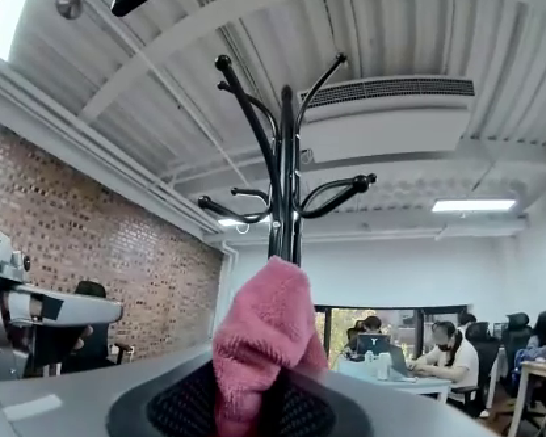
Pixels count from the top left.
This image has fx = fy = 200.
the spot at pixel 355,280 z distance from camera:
344.7 centimeters
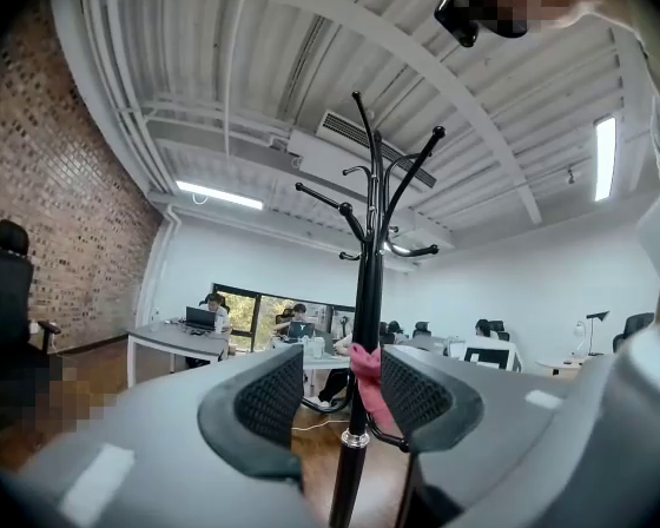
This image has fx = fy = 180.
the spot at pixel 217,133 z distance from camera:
165.4 centimeters
